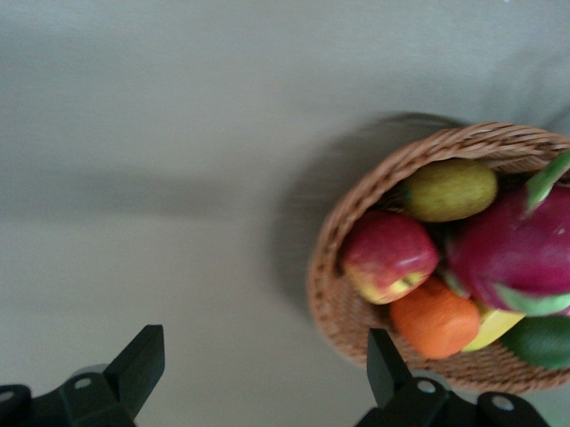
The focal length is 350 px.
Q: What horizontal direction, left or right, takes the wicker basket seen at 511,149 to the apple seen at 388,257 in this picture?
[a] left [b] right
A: [a]
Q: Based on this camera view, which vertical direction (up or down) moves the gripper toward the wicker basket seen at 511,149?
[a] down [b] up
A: [b]
